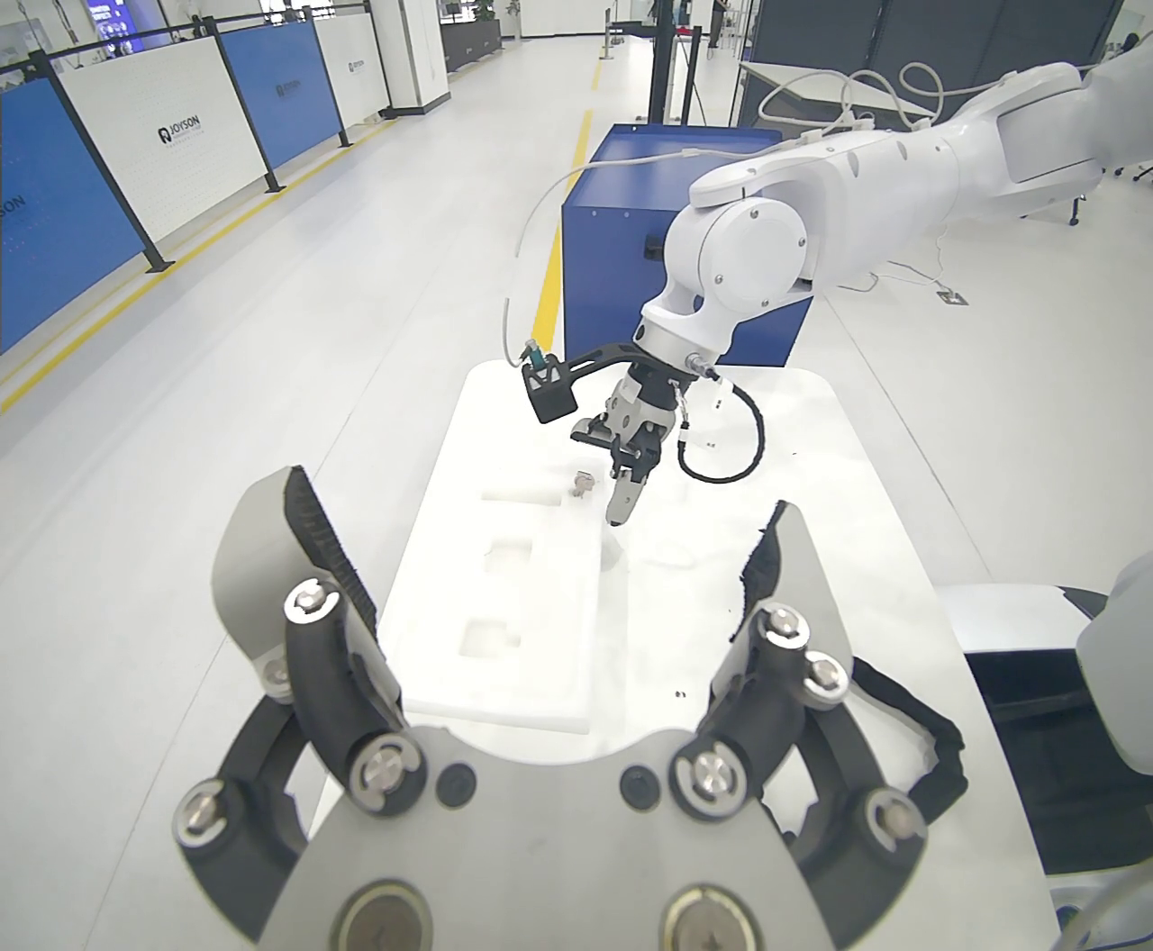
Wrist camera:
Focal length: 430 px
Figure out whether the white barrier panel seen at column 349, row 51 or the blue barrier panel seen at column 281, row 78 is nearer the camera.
The blue barrier panel
